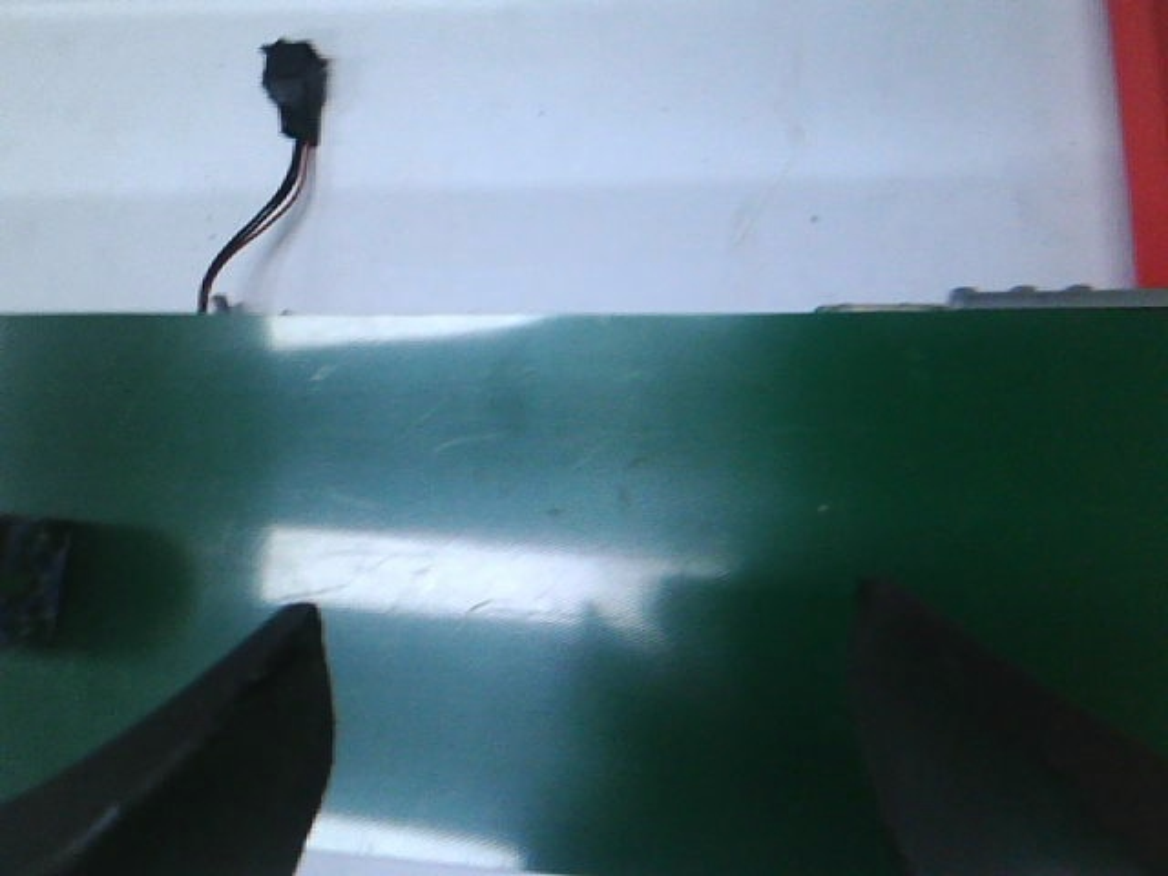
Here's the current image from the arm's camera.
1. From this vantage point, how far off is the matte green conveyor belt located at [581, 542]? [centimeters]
23.7 cm
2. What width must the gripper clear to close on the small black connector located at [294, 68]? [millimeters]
22 mm
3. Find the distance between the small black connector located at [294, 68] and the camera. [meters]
0.345 m
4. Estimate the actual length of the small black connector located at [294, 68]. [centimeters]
3.6 cm
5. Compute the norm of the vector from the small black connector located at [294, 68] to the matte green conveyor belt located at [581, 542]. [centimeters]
22.6 cm
